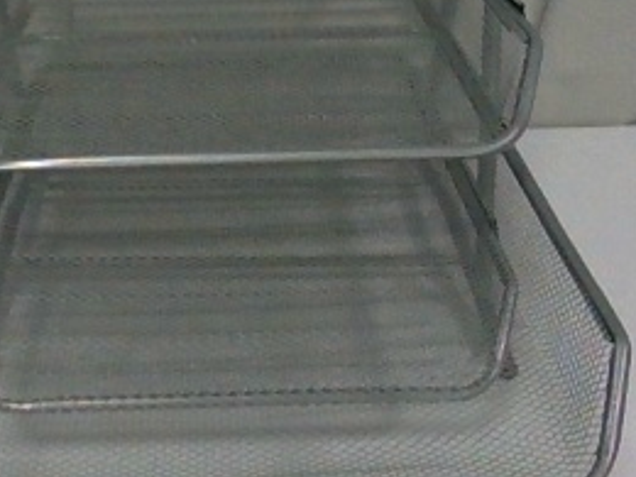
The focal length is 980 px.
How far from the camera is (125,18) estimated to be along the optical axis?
26.91 inches

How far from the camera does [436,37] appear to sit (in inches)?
21.54

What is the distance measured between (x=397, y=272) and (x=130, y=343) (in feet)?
0.551

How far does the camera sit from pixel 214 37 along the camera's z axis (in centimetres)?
70.0

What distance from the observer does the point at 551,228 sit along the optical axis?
1.244 feet

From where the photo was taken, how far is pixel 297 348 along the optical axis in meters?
0.534

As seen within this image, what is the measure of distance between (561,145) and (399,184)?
15.1 cm

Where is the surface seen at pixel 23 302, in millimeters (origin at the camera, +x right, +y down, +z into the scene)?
(-172, 37, 553)

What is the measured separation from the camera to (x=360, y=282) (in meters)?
0.588

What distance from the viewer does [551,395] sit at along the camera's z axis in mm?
366

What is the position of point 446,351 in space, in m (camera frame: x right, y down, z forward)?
(0.067, 0.060, 0.535)

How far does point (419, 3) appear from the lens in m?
0.689

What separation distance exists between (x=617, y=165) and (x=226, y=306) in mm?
334

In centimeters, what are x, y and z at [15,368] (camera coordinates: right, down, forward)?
(-16.2, 6.9, 50.6)

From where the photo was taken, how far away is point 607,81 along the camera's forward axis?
761 mm
